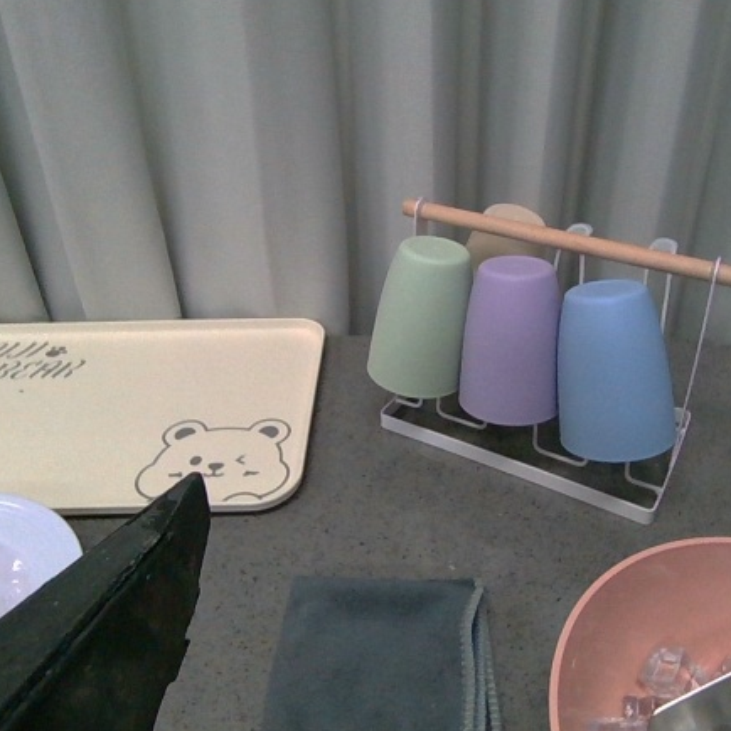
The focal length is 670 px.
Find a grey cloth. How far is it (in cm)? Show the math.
Pixel: (376, 656)
Edge pixels: (275, 656), (490, 656)
Size in pixels = 490 − 275 = 215 px
Actual size ≈ 12.3 cm
Depth = focal length × actual size / size in pixels = 670 × 12.3 / 215 = 38.3 cm
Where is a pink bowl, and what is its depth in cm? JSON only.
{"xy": [703, 593], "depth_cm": 33.7}
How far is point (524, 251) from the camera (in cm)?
52.3
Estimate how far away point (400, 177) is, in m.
0.645
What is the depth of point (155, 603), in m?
0.082
